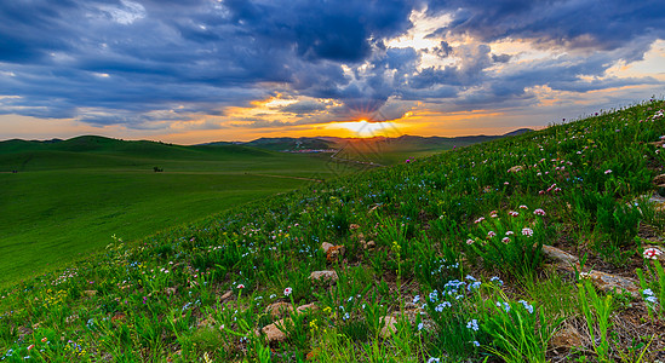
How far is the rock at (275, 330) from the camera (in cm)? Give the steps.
Edge pixels: (261, 331), (287, 331)
True size ≈ 26.4 cm
Size in the image = 287 − 261 = 26 px
Focal length ≈ 270 px
Distance = focal length × true size ÷ size in the image = 270 × 26.4 ÷ 26 = 274.2 cm
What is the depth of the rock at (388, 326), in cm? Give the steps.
Edge pixels: (388, 315), (388, 337)
True size ≈ 20.8 cm
Size in the image = 337 − 315 = 22 px
Distance = focal length × true size ÷ size in the image = 270 × 20.8 ÷ 22 = 255.3 cm
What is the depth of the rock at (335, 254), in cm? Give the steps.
Edge pixels: (325, 252), (345, 252)
True size ≈ 33.7 cm
Size in the image = 345 − 325 = 20 px
Distance = focal length × true size ÷ size in the image = 270 × 33.7 ÷ 20 = 454.9 cm
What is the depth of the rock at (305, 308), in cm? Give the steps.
Edge pixels: (295, 310), (317, 305)
True size ≈ 24.9 cm
Size in the image = √((317 − 295)² + (310 − 305)²) = 23 px
Distance = focal length × true size ÷ size in the image = 270 × 24.9 ÷ 23 = 292.3 cm
